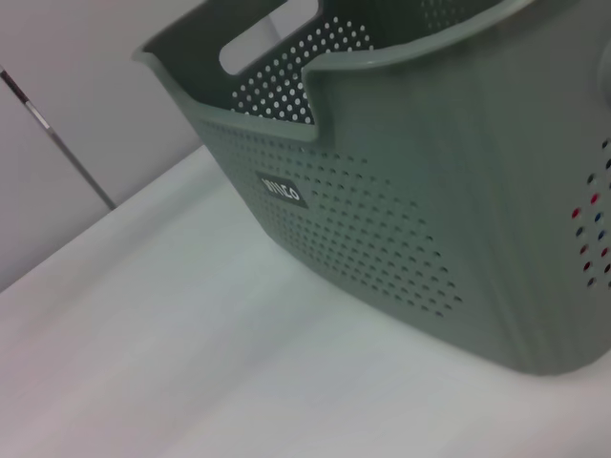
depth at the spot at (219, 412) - 38.9 centimetres
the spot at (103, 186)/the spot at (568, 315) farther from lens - the spot at (103, 186)
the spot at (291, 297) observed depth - 44.7 centimetres
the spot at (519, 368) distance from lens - 29.7 centimetres
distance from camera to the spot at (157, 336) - 49.4 centimetres
